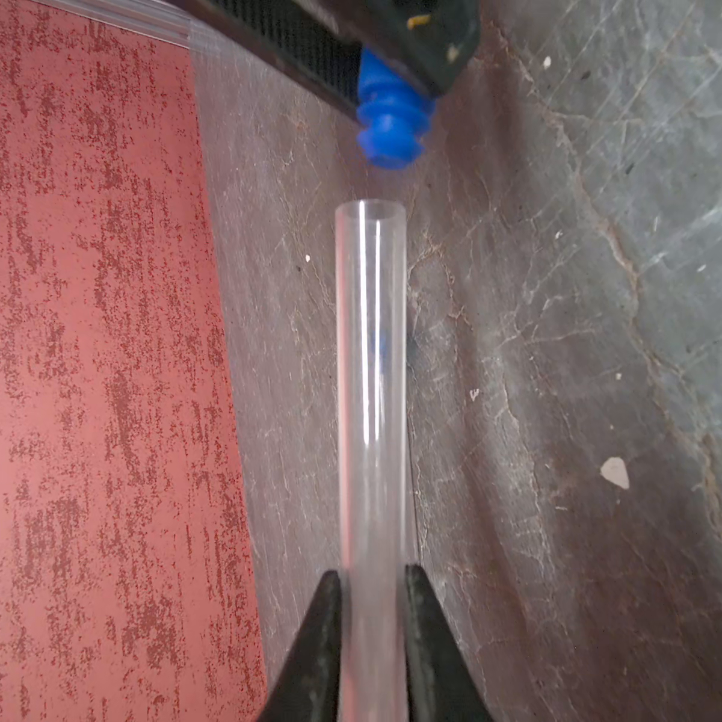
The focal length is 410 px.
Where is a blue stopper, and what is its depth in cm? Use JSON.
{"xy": [396, 111], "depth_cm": 7.9}
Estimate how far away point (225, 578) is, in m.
0.51
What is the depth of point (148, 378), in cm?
51.0
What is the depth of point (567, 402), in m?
0.14
